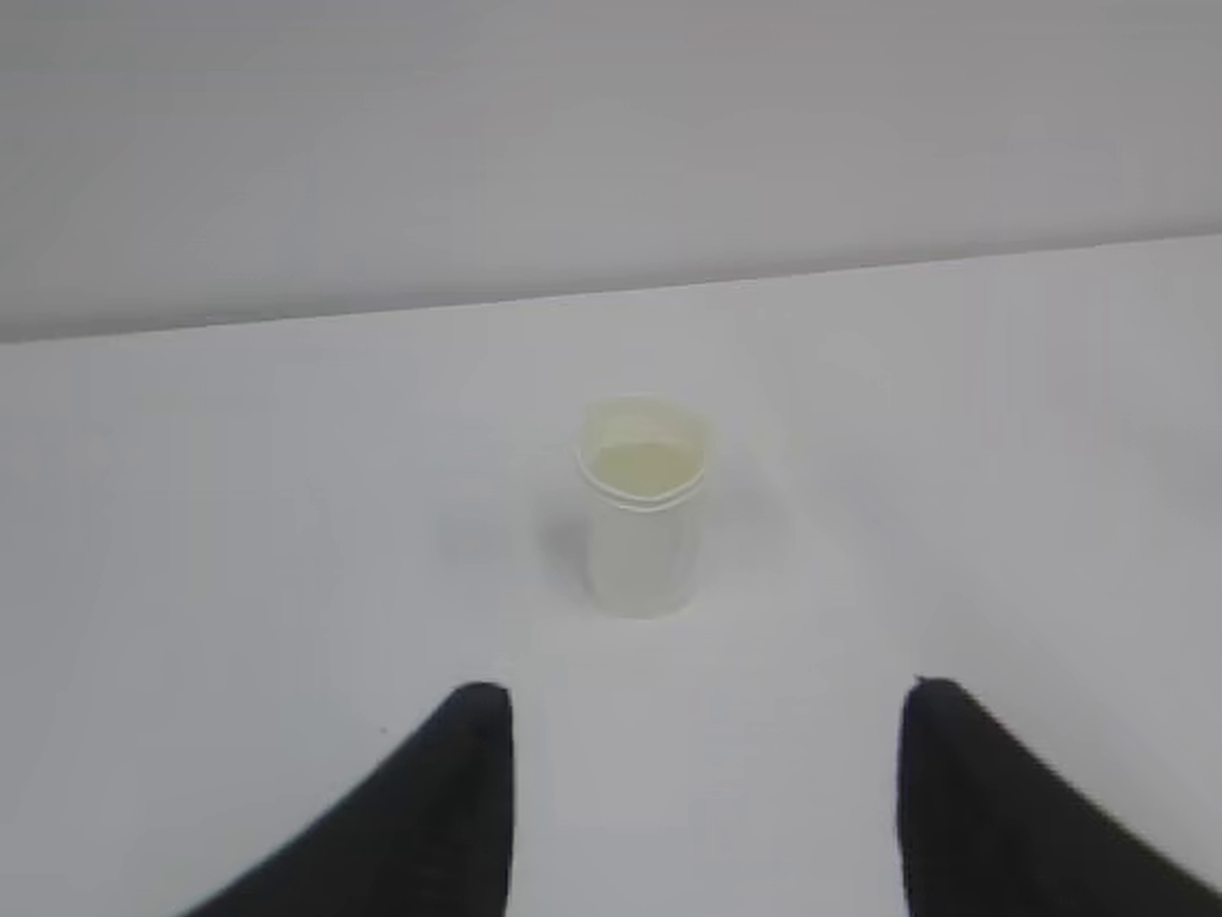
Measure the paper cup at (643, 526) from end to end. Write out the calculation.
Real size ~ 10.7 cm
Endpoints: (643, 397), (643, 616)
Apparent size = 616 - 397 = 219 px
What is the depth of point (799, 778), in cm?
45.3
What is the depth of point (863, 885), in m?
0.42
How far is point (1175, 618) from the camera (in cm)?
53.8
